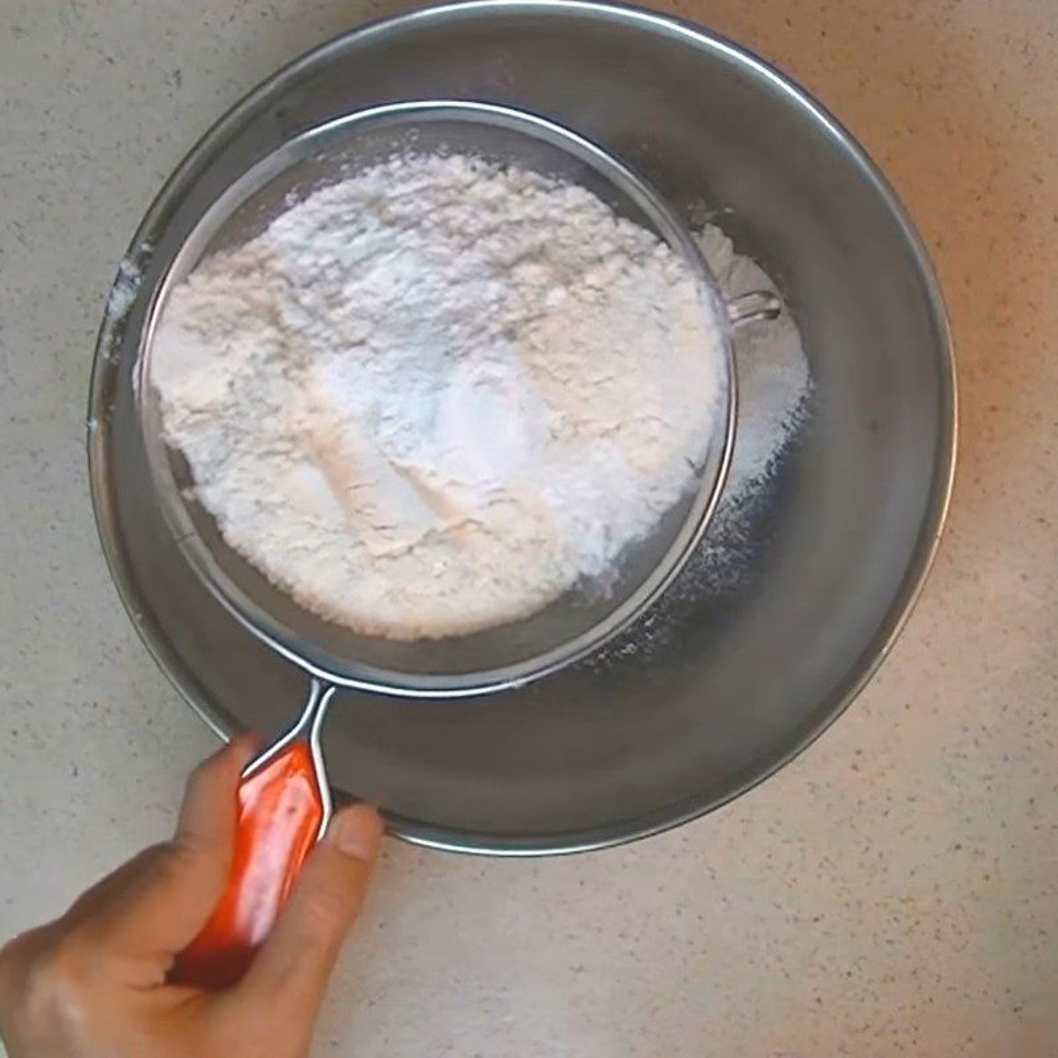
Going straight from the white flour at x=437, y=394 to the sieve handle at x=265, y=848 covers 15.8 centimeters.
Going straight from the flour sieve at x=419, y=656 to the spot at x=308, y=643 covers 3.9 centimeters.
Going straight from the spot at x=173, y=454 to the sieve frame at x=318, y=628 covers 7.6 centimeters.
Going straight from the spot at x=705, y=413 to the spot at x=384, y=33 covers 17.4 centimeters.
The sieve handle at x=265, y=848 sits 69.0 centimeters from the camera.
